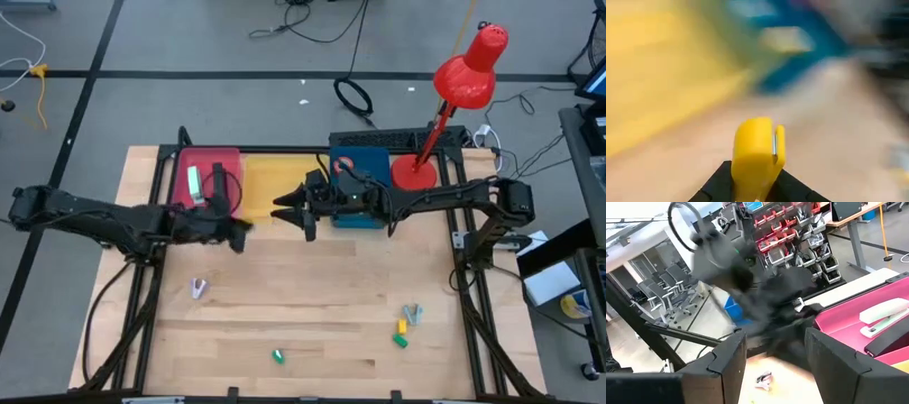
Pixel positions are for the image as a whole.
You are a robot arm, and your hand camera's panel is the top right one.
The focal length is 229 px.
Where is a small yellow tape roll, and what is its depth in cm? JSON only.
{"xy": [757, 159], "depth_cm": 7.6}
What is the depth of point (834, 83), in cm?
50.7
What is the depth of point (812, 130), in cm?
39.4
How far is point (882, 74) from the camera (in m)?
0.58
